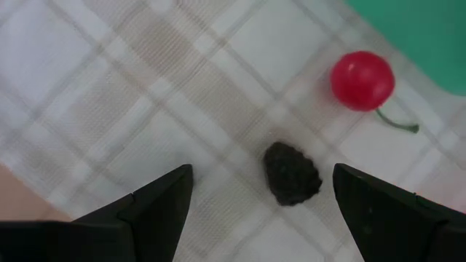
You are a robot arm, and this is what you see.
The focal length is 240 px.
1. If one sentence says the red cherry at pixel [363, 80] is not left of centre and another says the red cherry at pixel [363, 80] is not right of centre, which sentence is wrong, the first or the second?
the second
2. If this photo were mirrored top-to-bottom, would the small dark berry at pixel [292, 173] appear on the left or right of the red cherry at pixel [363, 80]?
left
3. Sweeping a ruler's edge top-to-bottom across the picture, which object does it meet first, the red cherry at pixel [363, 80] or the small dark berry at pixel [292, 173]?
the red cherry
